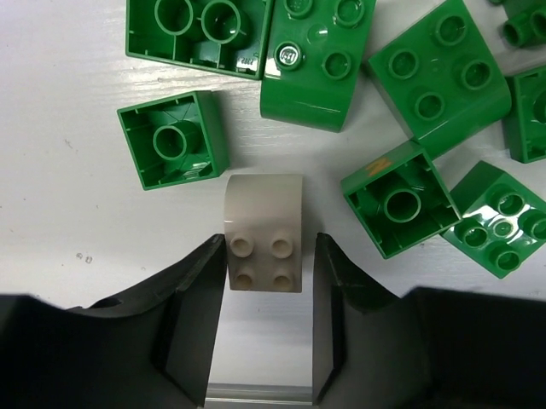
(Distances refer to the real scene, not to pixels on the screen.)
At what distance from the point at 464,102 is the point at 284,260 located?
84mm

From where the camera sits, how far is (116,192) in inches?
6.20

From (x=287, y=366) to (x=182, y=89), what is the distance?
149 mm

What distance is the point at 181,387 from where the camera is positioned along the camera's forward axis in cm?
8.4

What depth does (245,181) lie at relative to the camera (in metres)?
0.14

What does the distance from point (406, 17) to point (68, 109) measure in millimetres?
143

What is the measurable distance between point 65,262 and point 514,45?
21.9cm

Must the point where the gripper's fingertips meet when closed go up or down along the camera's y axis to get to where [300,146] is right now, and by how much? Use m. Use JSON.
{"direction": "up", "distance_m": 0.042}

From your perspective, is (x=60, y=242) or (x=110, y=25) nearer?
(x=110, y=25)

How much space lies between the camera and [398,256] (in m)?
0.15

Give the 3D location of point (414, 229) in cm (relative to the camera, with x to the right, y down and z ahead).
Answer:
(5.3, 0.8, 12.5)

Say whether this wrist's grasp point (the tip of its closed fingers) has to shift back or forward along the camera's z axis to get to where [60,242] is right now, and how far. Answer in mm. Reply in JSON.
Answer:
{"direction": "forward", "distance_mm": 22}

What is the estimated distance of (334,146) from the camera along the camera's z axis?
13.8cm

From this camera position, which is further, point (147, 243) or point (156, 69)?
point (147, 243)

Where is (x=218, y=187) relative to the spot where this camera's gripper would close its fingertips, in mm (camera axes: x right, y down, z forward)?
(-18, -26, 1)

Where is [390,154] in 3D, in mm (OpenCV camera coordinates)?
(45, -20, 128)

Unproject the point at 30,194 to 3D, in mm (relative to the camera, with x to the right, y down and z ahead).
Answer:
(-120, -6, 164)

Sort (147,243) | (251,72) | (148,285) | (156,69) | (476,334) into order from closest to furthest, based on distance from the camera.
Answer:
1. (476,334)
2. (148,285)
3. (251,72)
4. (156,69)
5. (147,243)

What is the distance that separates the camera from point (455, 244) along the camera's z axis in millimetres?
126

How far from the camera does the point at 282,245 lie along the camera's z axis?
0.13 m

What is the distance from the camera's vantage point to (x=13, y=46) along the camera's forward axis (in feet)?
0.46

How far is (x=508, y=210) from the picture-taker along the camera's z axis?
0.391 ft

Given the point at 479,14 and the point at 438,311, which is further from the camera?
the point at 479,14

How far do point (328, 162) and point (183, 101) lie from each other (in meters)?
0.06

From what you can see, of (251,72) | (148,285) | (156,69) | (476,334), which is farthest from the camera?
(156,69)

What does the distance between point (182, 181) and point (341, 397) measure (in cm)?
8.9

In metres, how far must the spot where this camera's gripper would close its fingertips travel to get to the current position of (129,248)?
0.07
